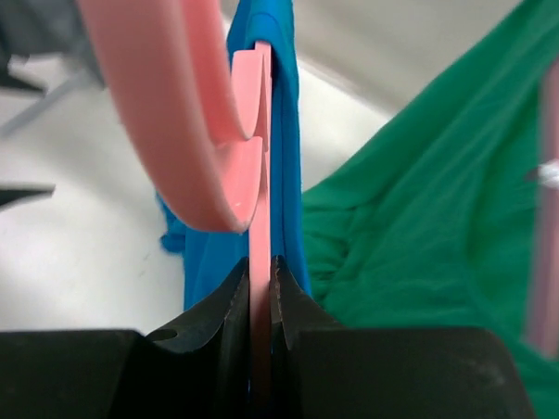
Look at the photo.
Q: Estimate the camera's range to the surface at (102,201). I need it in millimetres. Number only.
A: 598
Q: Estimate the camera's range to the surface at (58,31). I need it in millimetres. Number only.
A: 321
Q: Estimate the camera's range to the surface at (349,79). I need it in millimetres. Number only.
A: 765
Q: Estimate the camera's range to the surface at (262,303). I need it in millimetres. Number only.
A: 99
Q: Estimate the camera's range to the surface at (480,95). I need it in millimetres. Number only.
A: 355
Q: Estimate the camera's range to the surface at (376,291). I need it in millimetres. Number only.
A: 427
